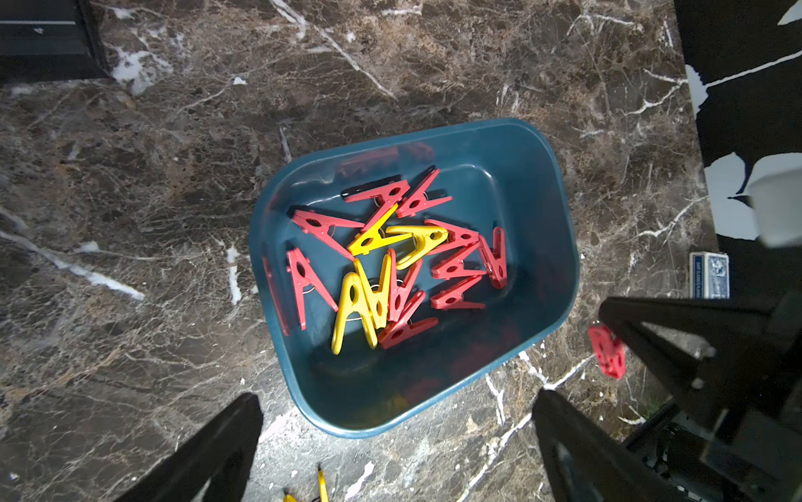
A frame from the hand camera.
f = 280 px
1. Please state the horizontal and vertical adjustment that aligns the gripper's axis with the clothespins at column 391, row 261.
left 2 millimetres and down 30 millimetres
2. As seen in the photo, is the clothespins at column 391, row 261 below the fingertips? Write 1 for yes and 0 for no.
0
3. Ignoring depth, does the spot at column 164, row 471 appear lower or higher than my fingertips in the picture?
lower
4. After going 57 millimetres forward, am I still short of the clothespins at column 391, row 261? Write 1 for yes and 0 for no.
1
